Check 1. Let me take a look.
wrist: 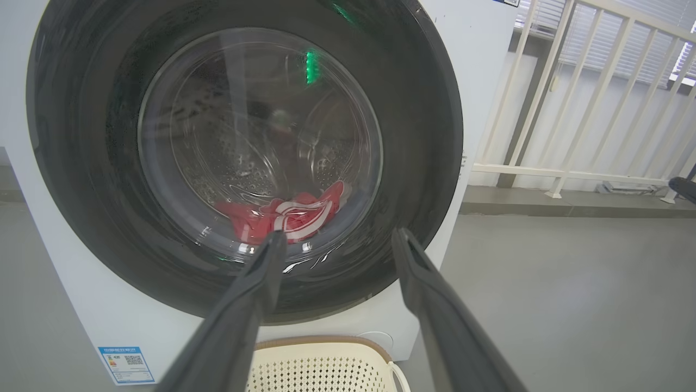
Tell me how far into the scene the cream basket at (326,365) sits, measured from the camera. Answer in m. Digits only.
0.514
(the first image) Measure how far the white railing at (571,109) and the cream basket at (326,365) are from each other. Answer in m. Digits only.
1.827
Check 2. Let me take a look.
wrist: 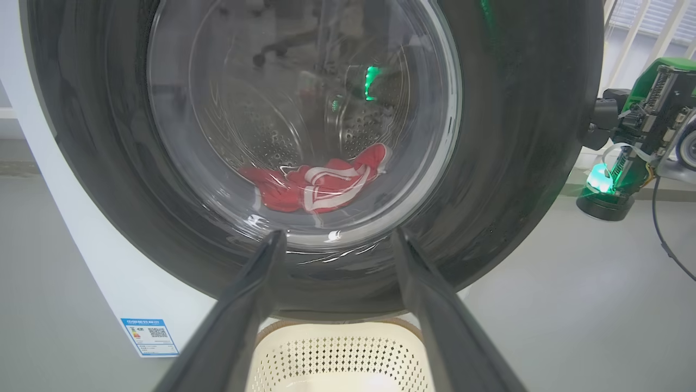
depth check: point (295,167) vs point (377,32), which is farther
point (295,167)
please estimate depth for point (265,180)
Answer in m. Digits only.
0.399
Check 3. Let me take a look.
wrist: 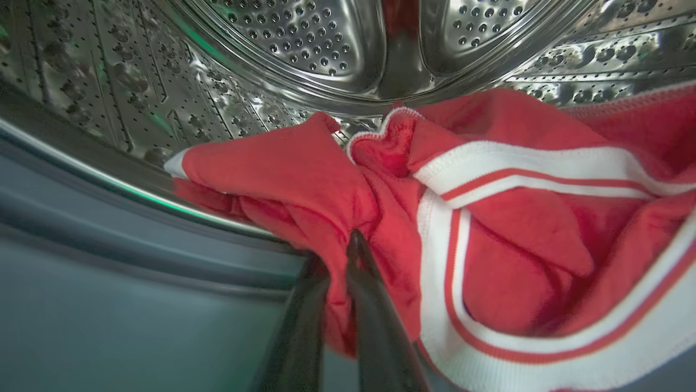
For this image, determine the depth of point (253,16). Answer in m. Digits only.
0.301
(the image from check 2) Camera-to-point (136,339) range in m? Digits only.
0.444
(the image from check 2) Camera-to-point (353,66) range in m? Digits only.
0.317
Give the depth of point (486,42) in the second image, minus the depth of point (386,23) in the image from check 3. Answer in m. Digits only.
-0.066
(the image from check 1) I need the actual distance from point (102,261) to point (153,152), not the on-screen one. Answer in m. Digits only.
0.155
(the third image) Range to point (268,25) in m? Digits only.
0.300
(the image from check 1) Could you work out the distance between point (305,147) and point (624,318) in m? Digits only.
1.156
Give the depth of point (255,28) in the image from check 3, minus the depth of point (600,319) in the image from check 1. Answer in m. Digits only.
-0.511
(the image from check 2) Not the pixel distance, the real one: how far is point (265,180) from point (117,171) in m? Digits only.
0.176
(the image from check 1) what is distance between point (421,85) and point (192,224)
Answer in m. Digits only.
0.353
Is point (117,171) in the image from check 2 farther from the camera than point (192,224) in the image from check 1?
No.
